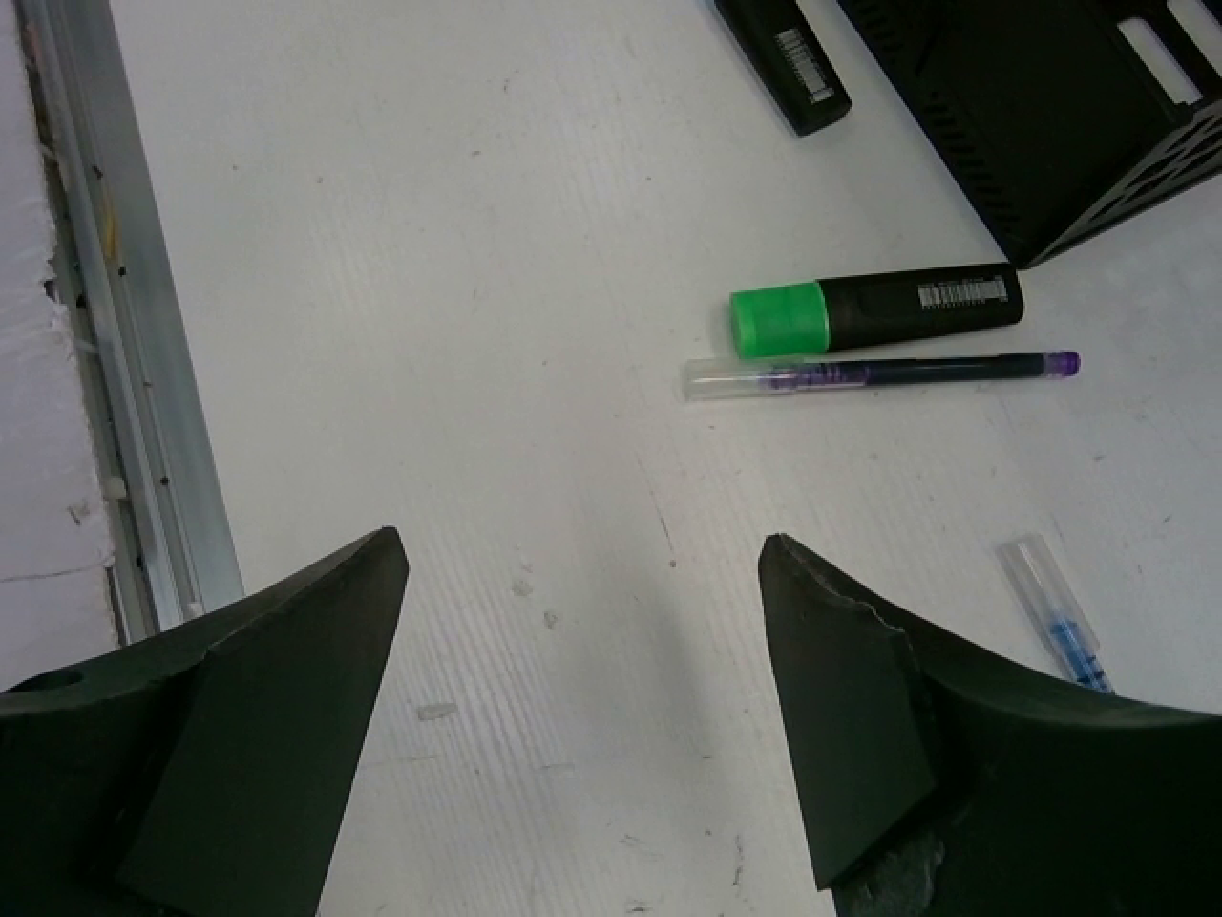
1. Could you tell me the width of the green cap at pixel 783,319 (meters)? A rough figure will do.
roughly 0.03 m
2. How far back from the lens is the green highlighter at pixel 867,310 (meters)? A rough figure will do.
roughly 0.27 m
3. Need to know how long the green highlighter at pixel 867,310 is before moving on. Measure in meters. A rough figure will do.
roughly 0.11 m
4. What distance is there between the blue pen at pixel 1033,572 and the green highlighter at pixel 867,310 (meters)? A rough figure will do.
roughly 0.11 m
